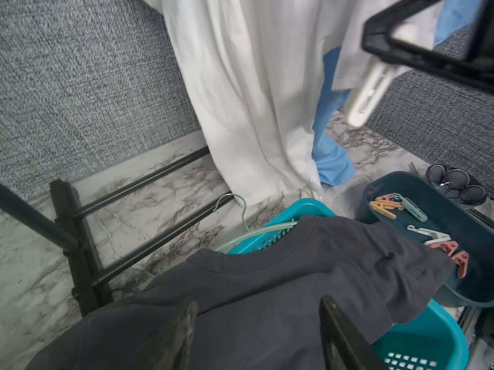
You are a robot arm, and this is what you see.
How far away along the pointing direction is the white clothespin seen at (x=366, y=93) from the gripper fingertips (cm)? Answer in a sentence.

To be level with the white clothespin seen at (x=366, y=93), the gripper must still advance 8.6 centimetres.

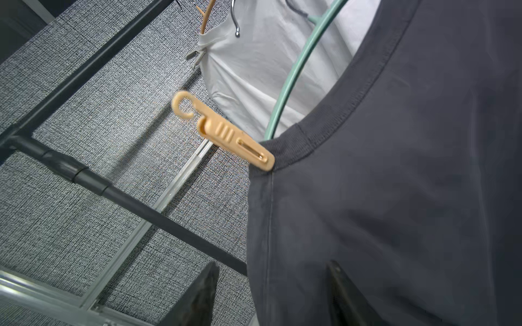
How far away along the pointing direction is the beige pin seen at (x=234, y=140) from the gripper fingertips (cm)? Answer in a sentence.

To be level with the beige pin seen at (x=234, y=140), the gripper must still advance 2.8 centimetres.

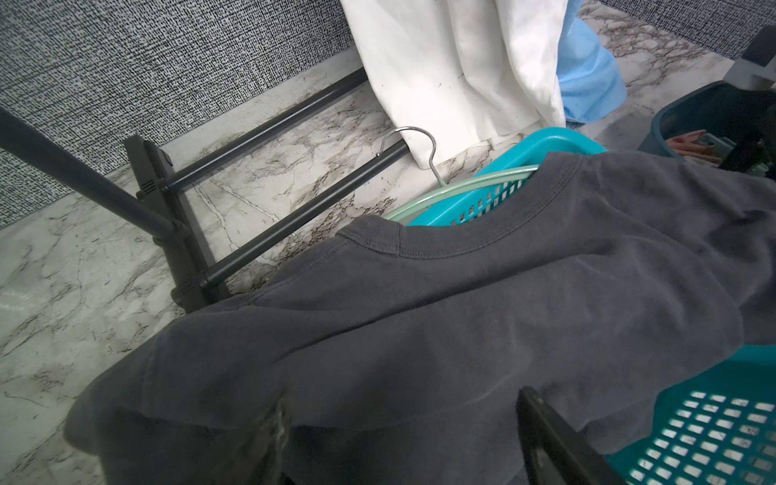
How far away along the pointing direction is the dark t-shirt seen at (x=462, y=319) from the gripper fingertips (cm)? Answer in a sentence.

To be level with the dark t-shirt seen at (x=462, y=319), the gripper must still advance 6.5 centimetres.

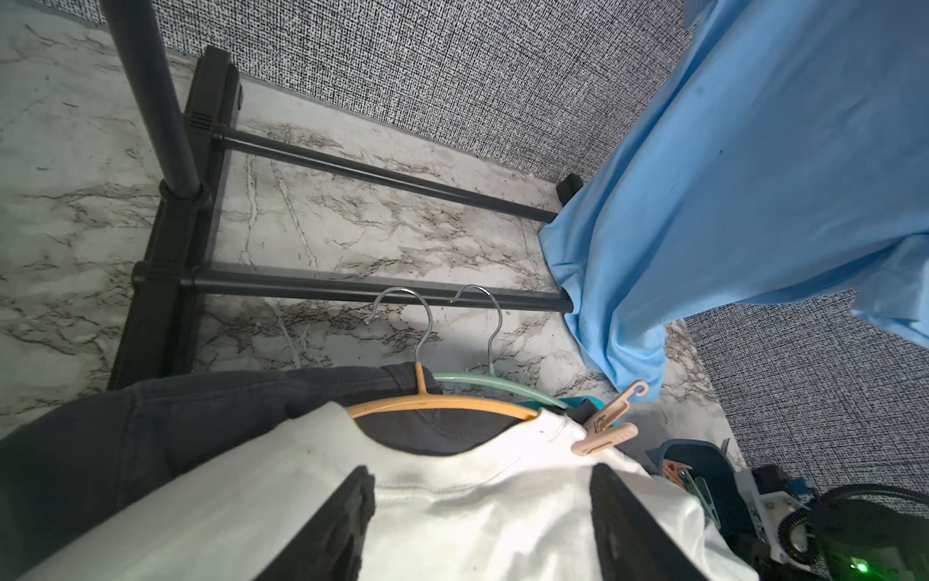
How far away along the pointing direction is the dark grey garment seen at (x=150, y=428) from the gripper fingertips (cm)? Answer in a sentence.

To be level with the dark grey garment seen at (x=150, y=428), the gripper must still advance 4.1 centimetres.

